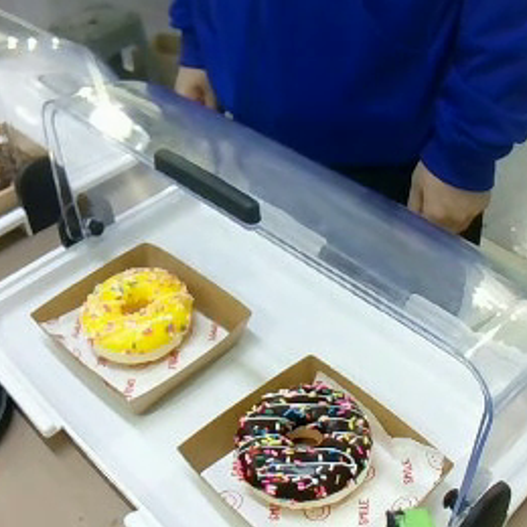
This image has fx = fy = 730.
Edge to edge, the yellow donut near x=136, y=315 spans 9 centimetres.
